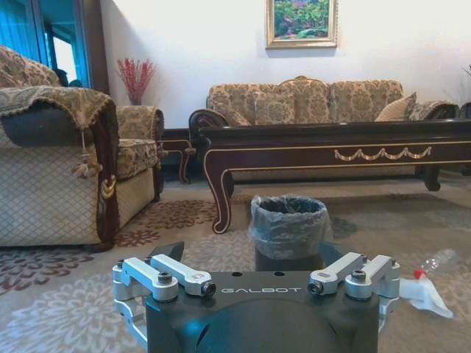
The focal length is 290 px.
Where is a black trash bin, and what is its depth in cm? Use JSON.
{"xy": [290, 224], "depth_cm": 80.6}
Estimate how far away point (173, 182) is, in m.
2.790
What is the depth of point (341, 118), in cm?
302.4
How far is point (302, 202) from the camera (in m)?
0.996
